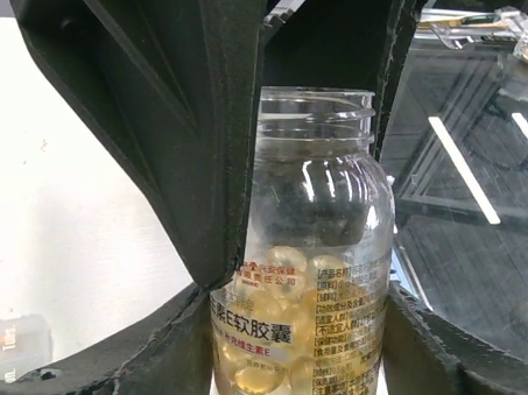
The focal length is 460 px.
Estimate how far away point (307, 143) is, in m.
0.106
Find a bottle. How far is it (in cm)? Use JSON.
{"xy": [296, 316], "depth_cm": 11.0}
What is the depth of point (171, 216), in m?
0.108
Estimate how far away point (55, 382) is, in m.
0.067
